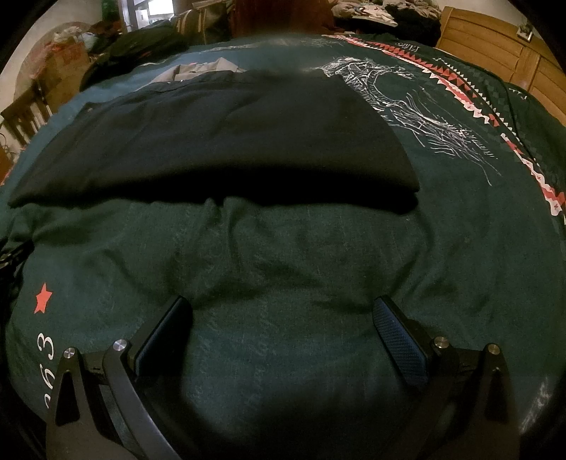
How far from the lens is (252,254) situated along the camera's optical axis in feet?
0.342

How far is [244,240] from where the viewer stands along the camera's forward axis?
0.108m

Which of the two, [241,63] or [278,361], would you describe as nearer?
[278,361]

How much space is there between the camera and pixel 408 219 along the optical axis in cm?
11.4

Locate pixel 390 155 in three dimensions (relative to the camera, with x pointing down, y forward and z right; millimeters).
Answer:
(-48, 119, 70)

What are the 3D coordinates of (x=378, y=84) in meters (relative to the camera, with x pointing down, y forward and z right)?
(-0.222, 0.246, 0.148)

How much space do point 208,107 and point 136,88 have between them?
38.2 cm

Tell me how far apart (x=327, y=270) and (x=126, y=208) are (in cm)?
13.1

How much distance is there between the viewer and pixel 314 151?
11.6 centimetres

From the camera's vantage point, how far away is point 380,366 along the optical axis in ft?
0.248

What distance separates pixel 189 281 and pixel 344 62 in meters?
0.425

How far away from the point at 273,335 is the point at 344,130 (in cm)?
12.9

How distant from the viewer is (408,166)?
0.379 feet

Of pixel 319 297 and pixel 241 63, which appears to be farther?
pixel 241 63

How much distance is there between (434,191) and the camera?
12.7 centimetres

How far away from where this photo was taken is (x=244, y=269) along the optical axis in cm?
10.0

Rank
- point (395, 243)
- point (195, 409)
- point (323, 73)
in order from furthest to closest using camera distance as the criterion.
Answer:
point (323, 73)
point (395, 243)
point (195, 409)

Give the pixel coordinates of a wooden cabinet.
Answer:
(495, 46)
